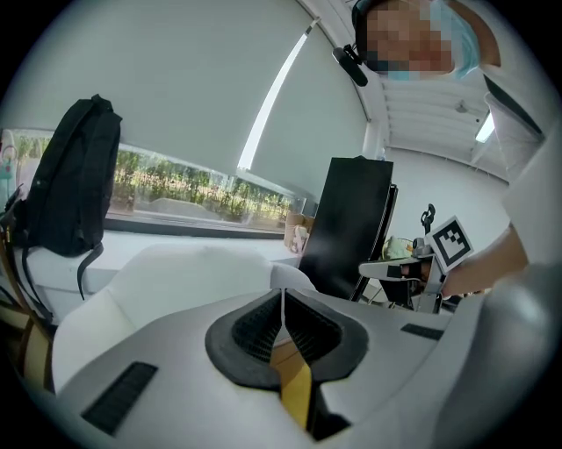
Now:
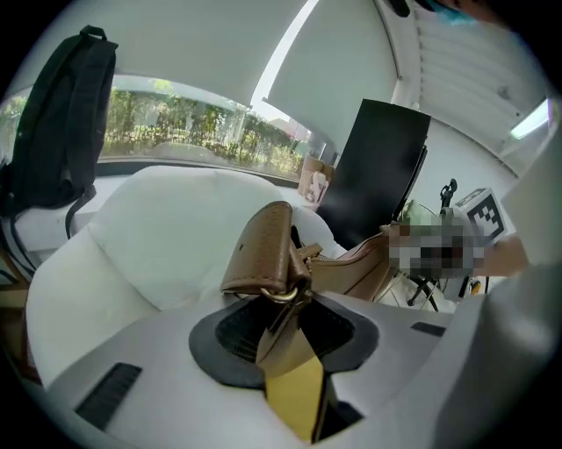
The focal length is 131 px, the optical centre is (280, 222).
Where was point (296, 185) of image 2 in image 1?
[282, 237]
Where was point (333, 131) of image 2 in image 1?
[310, 184]
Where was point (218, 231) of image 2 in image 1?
[210, 295]
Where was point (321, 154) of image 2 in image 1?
[303, 208]
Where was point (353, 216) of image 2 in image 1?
[334, 263]
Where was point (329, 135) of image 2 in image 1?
[308, 189]
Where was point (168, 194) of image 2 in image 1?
[171, 268]
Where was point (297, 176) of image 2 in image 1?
[282, 229]
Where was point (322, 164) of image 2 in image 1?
[303, 217]
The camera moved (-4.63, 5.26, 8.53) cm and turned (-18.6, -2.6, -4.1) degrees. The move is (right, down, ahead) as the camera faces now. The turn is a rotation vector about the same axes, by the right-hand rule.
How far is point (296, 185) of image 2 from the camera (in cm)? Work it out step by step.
Same point in image 1: (282, 237)
Lens distortion: small
With the camera's turn undone = (282, 237) rotated by (18.6, 2.6, 4.1) degrees = (289, 194)
Disparity in y = 194 - 185 = 9 px, too small to triangulate
Depth ≈ 103.2 cm
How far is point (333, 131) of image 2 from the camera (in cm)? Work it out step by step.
Same point in image 1: (310, 184)
Lens distortion: too large to triangulate
Depth ≈ 80.6 cm
